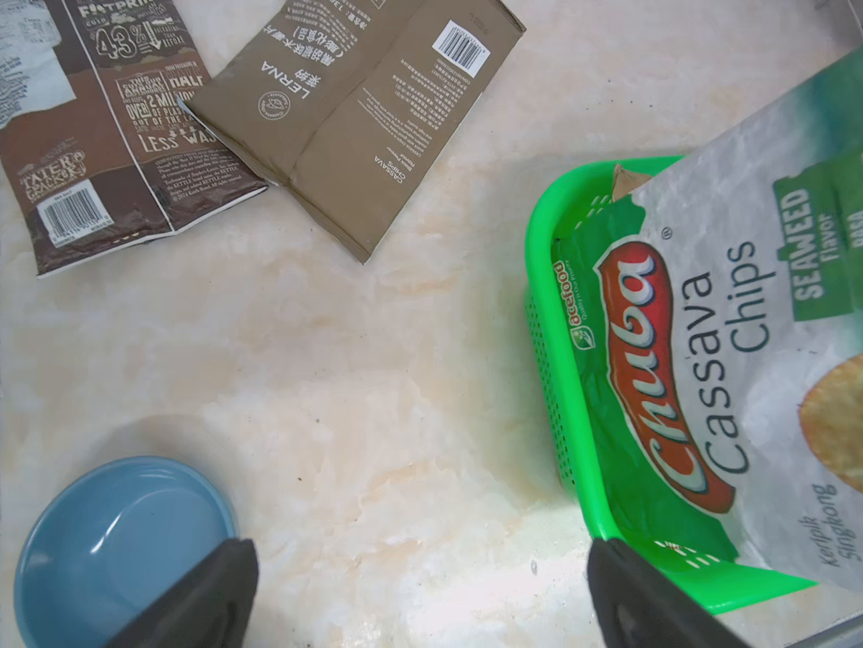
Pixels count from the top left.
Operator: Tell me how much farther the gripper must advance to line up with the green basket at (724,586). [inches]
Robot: Approx. 2.4 inches.
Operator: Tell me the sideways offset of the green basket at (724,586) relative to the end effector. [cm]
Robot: 17.9 centimetres to the right, roughly.
